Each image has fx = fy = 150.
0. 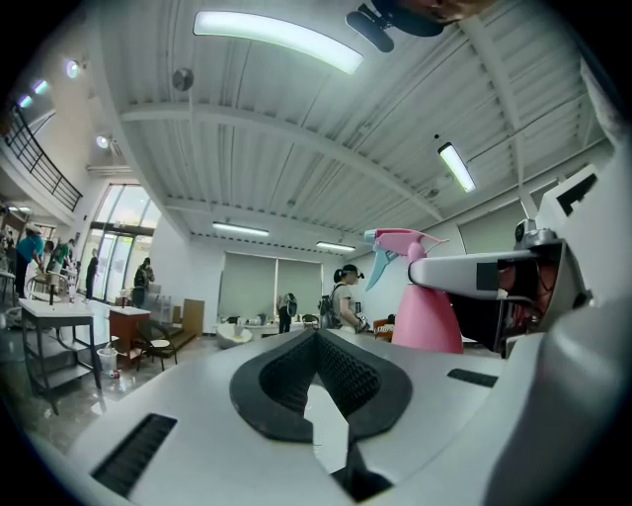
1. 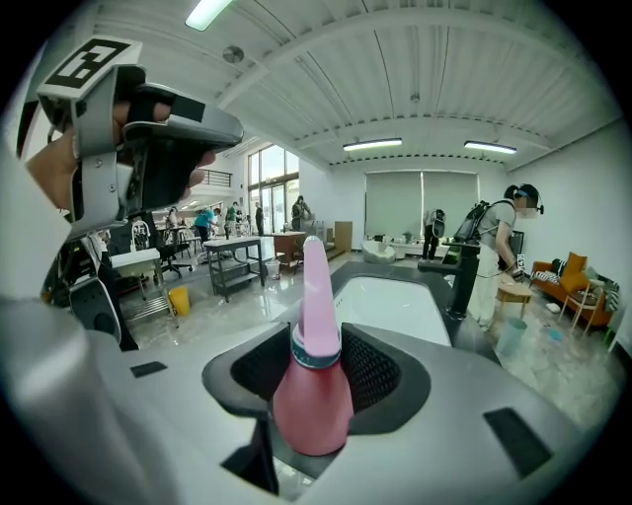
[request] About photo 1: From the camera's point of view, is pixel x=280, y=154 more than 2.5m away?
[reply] Yes
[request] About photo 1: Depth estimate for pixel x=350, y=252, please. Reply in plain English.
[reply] Relative to the camera, pixel x=350, y=252 sits at a depth of 4.92m.
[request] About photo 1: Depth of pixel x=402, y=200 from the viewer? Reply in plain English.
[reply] The estimated depth of pixel x=402, y=200 from the camera is 4.04m.
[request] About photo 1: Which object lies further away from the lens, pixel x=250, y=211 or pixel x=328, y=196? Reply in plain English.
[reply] Seen from the camera, of pixel x=250, y=211 and pixel x=328, y=196 the further one is pixel x=250, y=211.
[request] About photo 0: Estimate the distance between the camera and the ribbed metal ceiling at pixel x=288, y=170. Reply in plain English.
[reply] Measured from the camera, the ribbed metal ceiling at pixel x=288, y=170 is 1.99m away.
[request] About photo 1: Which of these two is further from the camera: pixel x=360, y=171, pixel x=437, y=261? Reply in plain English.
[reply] Looking at pixel x=360, y=171 and pixel x=437, y=261, the one further back is pixel x=360, y=171.
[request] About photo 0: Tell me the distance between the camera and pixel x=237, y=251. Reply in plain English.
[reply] Along the camera's viewing axis, pixel x=237, y=251 is 4.37m out.
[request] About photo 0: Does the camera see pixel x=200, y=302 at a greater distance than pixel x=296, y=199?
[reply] Yes
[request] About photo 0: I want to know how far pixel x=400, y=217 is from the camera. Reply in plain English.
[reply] The depth of pixel x=400, y=217 is 3.15m.
